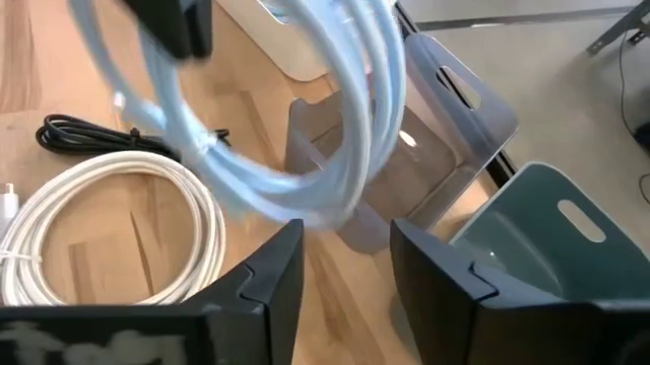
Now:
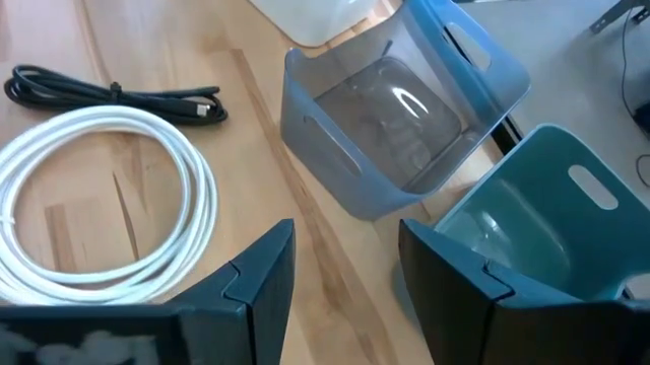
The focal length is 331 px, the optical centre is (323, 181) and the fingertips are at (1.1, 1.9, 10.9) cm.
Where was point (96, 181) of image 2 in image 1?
[115, 219]
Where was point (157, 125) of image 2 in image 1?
[171, 167]
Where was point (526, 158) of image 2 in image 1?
[518, 193]
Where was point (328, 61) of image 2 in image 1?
[328, 102]
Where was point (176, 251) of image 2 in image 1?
[189, 285]
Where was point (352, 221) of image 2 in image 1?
[353, 255]
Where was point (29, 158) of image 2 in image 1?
[56, 201]
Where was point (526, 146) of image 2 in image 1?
[517, 182]
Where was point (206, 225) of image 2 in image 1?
[216, 260]
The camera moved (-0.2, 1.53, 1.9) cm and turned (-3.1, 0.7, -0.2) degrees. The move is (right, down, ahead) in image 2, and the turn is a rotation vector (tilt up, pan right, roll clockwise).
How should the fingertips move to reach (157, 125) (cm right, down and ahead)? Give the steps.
Same point in image 1: (171, 167)
Lens distortion: small
Without the rotation = (171, 167) rotated by (3.1, -0.7, 0.2) degrees = (166, 148)
Disparity in y = 148 - 125 = 23 px
Pixels from centre = 148 - 181 = -33 px
Depth = (focal length * move down - pixels from centre * move ahead) / disparity = (331 * 1.53 - (-33) * 1.9) / 23 = (506.43 - (-62.7)) / 23 = 569.13 / 23 = 24.7 cm
Right of the camera = (x - centre x) * depth / focal length = (157 - 323) * 24.7 / 331 = -12.4 cm
Down from the camera = (y - centre y) * depth / focal length = (125 - 181) * 24.7 / 331 = -4.2 cm
Offset = (right, down, depth) - fingertips = (-12.4, -4.2, 24.7) - (1.1, 1.9, 10.9) = (-13.5, -6.1, 13.8) cm
If I closed now, would that point be between the fingertips? no
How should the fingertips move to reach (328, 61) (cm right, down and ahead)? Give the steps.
Same point in image 1: (328, 102)
Lens distortion: small
Without the rotation = (328, 102) rotated by (3.1, -0.7, 0.2) degrees = (324, 83)
Disparity in y = 83 - 61 = 22 px
Pixels from centre = 83 - 181 = -98 px
Depth = (focal length * move down - pixels from centre * move ahead) / disparity = (331 * 1.53 - (-98) * 1.9) / 22 = (506.43 - (-186.2)) / 22 = 692.63 / 22 = 31.5 cm
Right of the camera = (x - centre x) * depth / focal length = (328 - 323) * 31.5 / 331 = 0.5 cm
Down from the camera = (y - centre y) * depth / focal length = (61 - 181) * 31.5 / 331 = -11.4 cm
Offset = (right, down, depth) - fingertips = (0.5, -11.4, 31.5) - (1.1, 1.9, 10.9) = (-0.6, -13.3, 20.6) cm
If I closed now, would that point be between the fingertips? no
